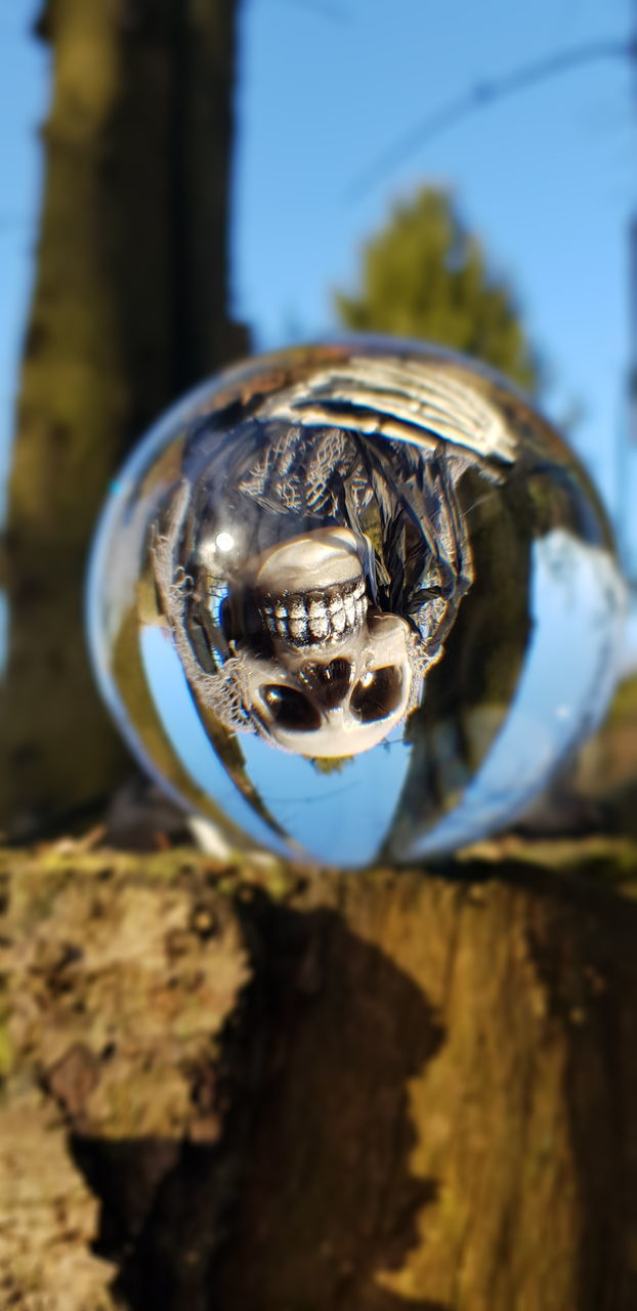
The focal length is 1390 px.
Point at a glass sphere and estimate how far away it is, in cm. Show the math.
Location: (355, 602)
Edges: (92, 558), (619, 641)
Apparent size = √((619 - 92)² + (641 - 558)²) = 533 px
Real size ≈ 8.0 cm
Distance from the camera = focal length × real size / apparent size = 1390 × 8.0 / 533 = 20.9 cm
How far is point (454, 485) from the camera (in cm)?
20.1
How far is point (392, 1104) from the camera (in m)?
0.260
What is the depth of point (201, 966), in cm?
24.7
